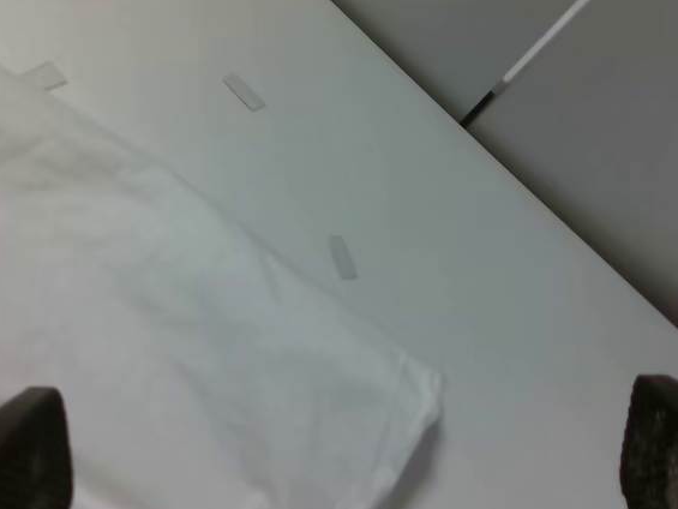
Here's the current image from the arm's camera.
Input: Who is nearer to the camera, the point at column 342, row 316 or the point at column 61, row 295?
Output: point at column 61, row 295
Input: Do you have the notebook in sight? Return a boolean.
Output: False
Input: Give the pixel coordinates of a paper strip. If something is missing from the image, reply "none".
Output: column 343, row 257
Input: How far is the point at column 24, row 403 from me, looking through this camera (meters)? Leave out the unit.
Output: 0.108
